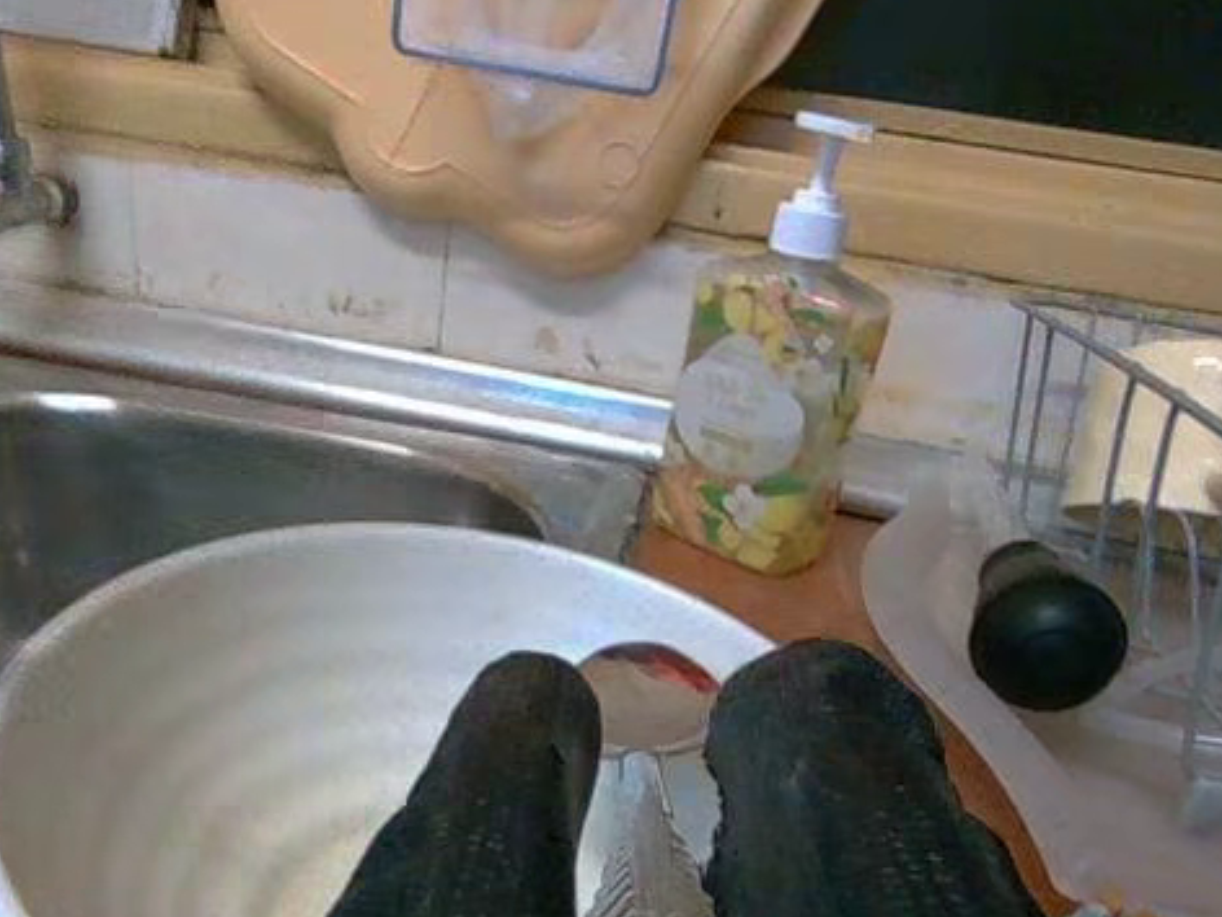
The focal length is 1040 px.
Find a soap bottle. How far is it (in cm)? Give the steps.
Position in the image: (788, 332)
Endpoints: (722, 552), (844, 121)
Size in the image = sqrt((844 - 722)^2 + (552 - 121)^2) = 448 px
Real size ≈ 17.8 cm
Distance = focal length * real size / size in the image = 1040 * 17.8 / 448 = 41.3 cm
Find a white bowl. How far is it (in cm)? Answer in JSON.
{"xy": [190, 755], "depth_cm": 22.4}
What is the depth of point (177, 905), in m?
0.201
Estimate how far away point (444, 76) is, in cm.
52.1
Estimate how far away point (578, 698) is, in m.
0.095
